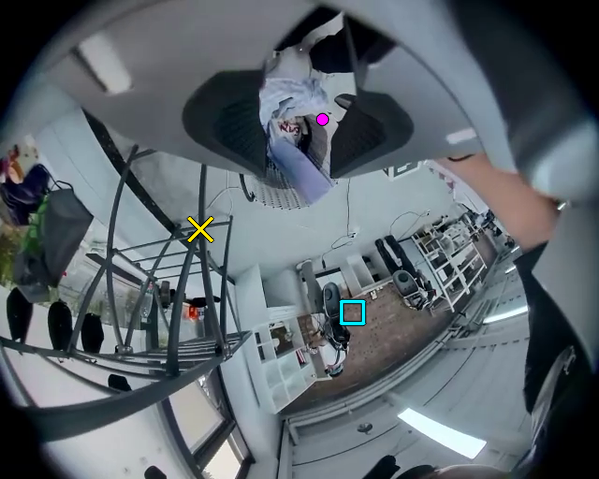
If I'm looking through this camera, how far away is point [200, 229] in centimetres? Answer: 39.7 cm
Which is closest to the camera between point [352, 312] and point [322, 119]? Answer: Point [322, 119]
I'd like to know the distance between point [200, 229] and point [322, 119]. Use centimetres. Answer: 55.4 cm
